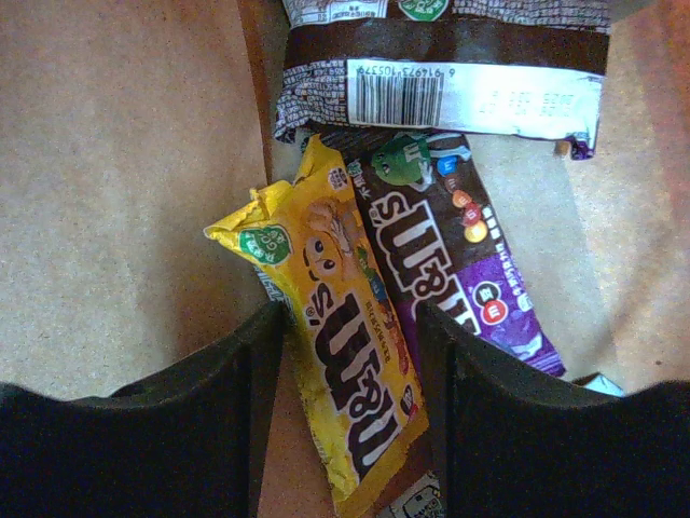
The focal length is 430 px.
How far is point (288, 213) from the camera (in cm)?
13.2
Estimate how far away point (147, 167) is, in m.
0.134
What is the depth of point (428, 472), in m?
0.173
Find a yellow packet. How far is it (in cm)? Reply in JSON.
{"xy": [300, 232], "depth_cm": 13.4}
